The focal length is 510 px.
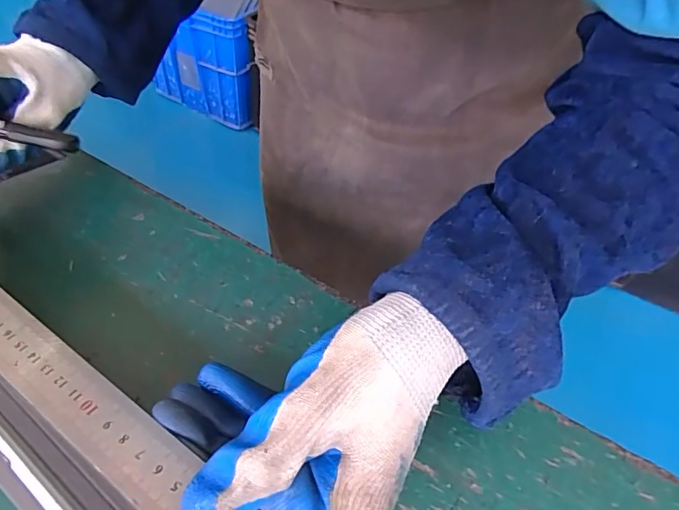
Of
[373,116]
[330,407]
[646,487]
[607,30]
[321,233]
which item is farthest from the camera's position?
[321,233]

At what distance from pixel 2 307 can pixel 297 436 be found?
0.540ft

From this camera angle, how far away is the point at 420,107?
0.474m

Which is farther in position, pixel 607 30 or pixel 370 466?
pixel 607 30

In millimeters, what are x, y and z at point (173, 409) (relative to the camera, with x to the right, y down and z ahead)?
(-71, 66, 208)

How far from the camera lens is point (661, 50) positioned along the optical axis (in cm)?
26.5

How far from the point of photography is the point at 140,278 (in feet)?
1.018

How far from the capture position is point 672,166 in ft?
0.815

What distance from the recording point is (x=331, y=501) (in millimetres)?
177

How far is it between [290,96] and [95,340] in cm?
36.0

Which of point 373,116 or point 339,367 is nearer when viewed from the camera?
point 339,367

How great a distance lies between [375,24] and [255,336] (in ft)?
0.898

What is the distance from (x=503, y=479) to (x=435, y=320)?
0.099m

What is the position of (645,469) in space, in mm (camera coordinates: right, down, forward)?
(140, 100, 257)

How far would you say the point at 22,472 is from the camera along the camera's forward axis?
18.8 centimetres

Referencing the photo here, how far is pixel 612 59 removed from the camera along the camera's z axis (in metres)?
0.277

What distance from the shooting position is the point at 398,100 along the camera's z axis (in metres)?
0.476

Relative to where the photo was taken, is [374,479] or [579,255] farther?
[579,255]

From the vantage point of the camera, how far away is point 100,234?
0.339 m

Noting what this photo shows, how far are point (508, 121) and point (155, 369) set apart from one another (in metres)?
0.364

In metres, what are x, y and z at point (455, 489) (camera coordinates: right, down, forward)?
(0.051, 0.108, 0.240)

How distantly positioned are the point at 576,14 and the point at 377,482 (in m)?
0.390

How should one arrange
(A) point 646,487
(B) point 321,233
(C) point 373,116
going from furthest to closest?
(B) point 321,233 > (C) point 373,116 > (A) point 646,487
